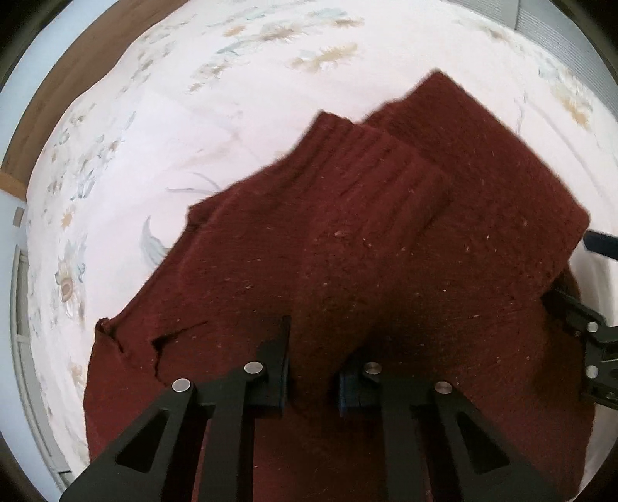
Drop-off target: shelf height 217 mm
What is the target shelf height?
The target shelf height is 217 mm.
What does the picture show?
Black gripper fingers are at a crumpled dark red garment lying on a pale, floral-patterned surface.
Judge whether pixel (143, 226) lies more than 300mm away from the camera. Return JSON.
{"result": false}
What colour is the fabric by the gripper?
Dark maroon red.
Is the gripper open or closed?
The gripper at the bottom looks partly open, with fabric bunched between its fingers.
